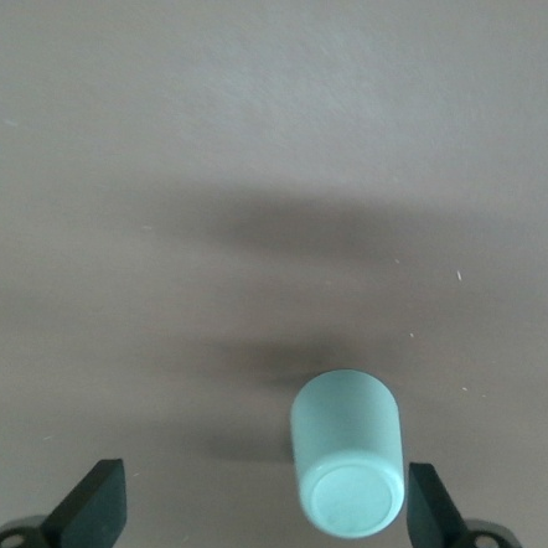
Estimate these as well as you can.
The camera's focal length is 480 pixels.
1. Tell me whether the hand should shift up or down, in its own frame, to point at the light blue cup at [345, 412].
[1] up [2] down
2
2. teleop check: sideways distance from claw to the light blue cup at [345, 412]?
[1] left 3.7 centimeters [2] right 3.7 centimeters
2
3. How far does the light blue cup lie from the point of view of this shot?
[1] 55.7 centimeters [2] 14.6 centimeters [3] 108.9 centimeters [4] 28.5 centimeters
4
